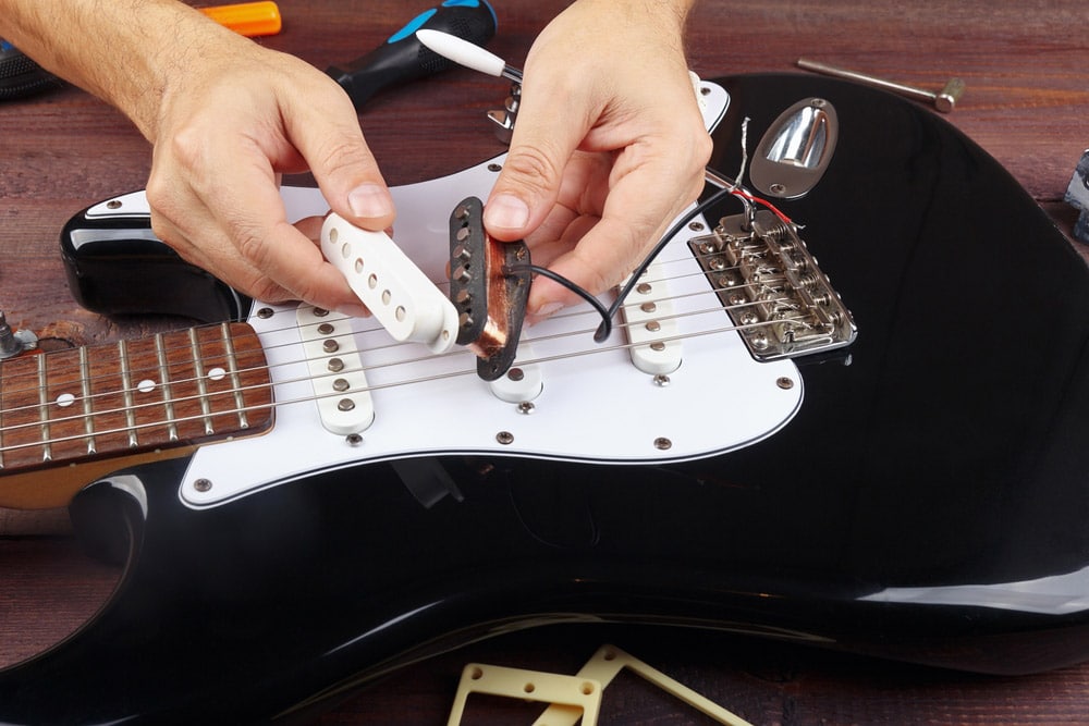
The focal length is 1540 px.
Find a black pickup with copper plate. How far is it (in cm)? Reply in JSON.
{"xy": [487, 288], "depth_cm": 64.1}
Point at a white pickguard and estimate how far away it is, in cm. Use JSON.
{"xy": [485, 421], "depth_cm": 68.7}
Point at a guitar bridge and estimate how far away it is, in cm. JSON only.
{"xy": [773, 288], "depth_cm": 74.4}
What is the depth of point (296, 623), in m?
0.624
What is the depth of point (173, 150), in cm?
66.5
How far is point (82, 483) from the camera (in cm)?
67.2
